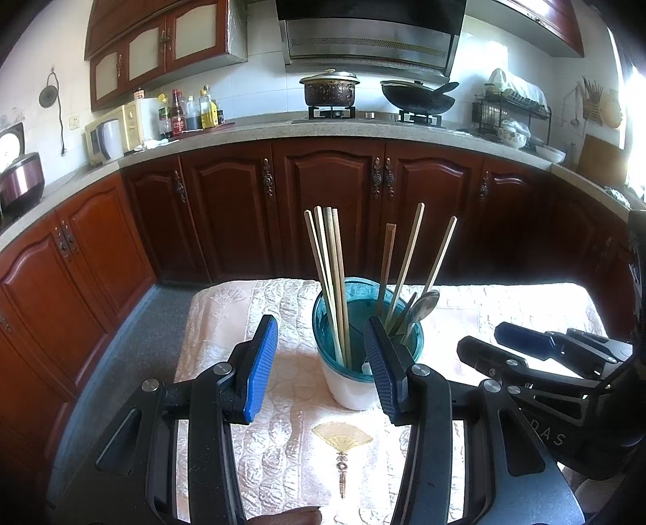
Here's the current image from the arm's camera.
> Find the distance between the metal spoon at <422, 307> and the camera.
0.239 m.
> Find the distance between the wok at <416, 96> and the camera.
0.774 m.
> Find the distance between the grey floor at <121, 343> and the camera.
0.930 m.
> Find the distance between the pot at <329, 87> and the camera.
0.795 m.
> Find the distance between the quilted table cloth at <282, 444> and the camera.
0.241 m.
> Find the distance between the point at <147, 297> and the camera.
1.167 m.
